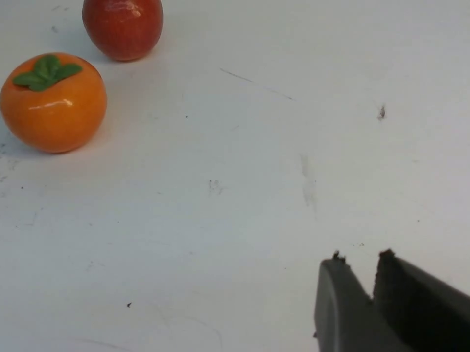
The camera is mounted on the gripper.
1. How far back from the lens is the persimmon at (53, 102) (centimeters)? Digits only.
32.9
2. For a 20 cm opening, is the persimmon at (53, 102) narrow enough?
Yep.
